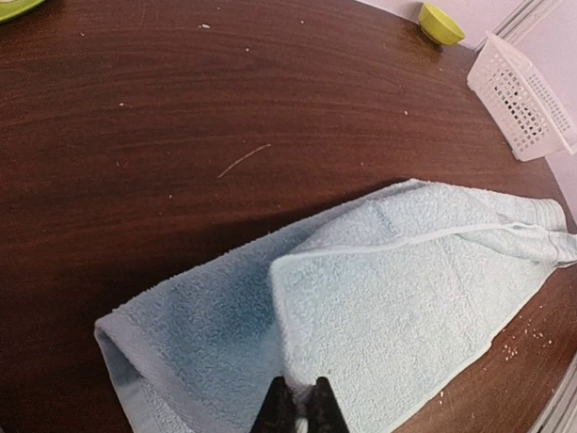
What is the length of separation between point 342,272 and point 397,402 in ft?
0.345

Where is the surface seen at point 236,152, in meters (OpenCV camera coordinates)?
(-0.039, -0.049, 0.233)

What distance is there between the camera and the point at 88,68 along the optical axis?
0.698 feet

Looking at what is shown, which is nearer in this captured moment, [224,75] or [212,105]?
[212,105]

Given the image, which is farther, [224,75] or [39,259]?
[224,75]

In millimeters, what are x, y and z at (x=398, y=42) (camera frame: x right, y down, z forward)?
(181, -292, 454)

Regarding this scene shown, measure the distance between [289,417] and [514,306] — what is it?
0.343 metres

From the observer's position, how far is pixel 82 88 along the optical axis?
20.4 cm

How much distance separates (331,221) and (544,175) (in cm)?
59.8

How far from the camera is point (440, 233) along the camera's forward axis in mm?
258

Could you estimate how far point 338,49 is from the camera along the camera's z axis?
36.1 cm

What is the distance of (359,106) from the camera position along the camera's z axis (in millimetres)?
319

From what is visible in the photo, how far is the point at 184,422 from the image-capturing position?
0.135 metres

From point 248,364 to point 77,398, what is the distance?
101 millimetres

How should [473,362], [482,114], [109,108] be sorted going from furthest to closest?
[482,114] → [473,362] → [109,108]

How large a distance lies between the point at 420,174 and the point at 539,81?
2.060ft

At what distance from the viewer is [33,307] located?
0.444 ft

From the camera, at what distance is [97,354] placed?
0.141 metres

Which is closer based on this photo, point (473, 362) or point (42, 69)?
point (42, 69)

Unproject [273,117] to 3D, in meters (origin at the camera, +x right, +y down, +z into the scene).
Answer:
(-0.013, -0.085, 0.263)

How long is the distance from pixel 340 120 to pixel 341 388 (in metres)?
0.234

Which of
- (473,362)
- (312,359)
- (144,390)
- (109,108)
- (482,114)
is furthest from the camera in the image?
(482,114)

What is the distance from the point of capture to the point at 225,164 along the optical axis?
0.737 ft
